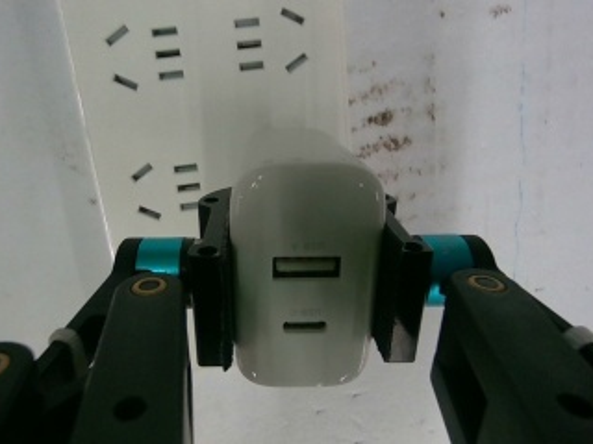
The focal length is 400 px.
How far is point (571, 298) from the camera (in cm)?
18.7
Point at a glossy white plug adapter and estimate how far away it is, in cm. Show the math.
Position in the image: (306, 211)
Endpoints: (234, 258), (377, 258)
Size in pixels = 377 - 234 = 143 px
True size ≈ 3.1 cm
Distance from the camera = focal length · true size / size in pixels = 400 · 3.1 / 143 = 8.7 cm
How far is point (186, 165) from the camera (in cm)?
13.1
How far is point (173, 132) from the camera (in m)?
0.129
